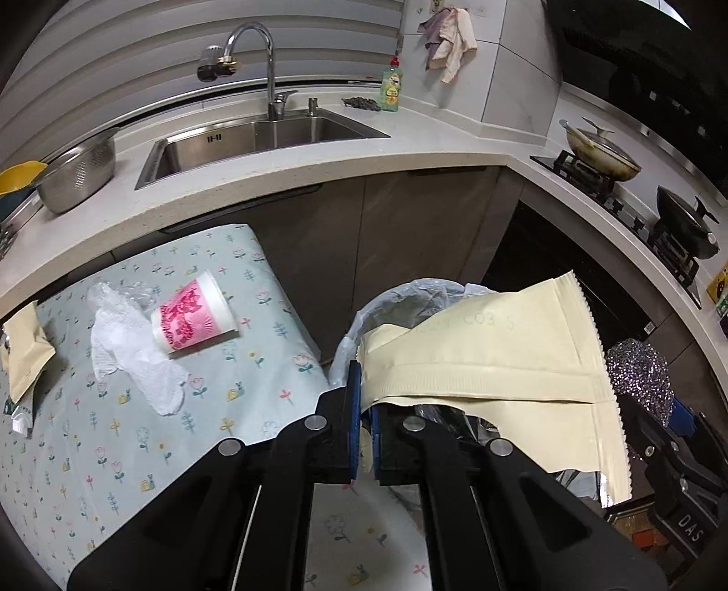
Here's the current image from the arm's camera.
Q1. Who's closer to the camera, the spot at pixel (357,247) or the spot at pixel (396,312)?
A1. spot at pixel (396,312)

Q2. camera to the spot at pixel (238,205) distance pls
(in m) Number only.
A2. 0.41

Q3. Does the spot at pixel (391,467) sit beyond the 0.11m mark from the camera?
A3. nope

